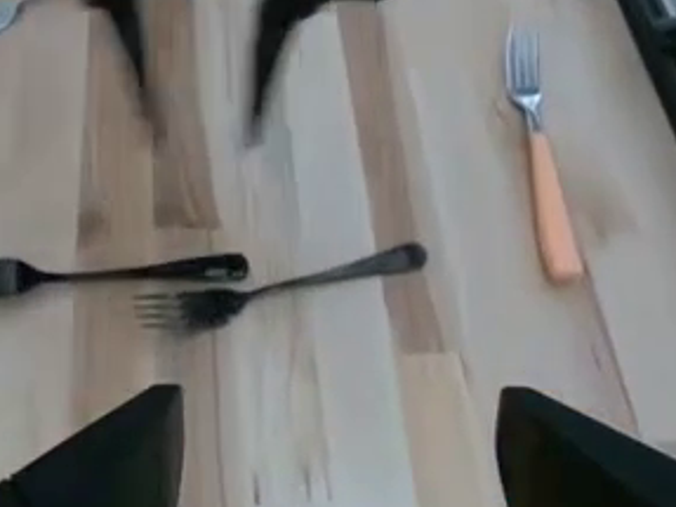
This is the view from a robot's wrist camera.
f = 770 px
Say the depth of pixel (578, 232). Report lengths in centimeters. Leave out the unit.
49.2
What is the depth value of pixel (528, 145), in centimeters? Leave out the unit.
52.1
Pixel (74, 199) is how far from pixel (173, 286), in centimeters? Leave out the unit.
8.3
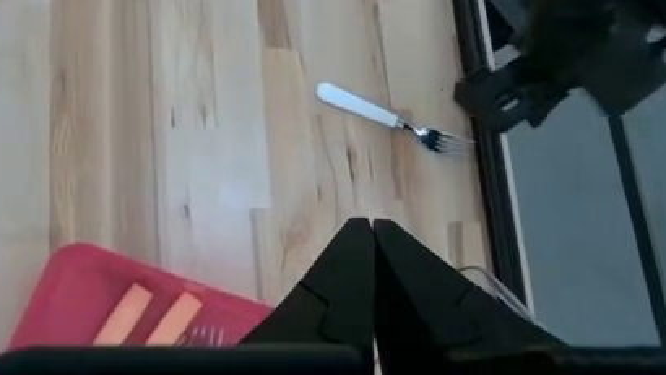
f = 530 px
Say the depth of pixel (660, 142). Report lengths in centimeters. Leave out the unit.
197.6
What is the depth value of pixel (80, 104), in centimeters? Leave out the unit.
40.8
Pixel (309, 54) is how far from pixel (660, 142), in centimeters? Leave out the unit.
193.3
